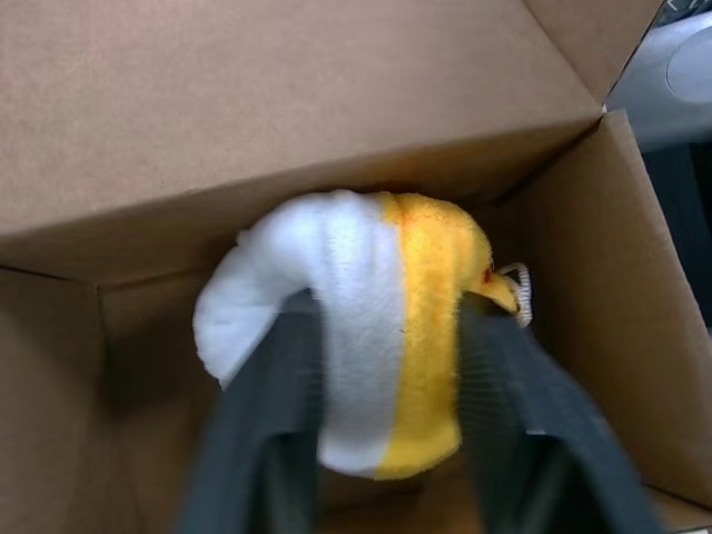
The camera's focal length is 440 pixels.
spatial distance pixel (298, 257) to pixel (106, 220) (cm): 4.1
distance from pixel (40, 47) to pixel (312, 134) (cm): 6.4
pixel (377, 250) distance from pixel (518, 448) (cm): 4.4
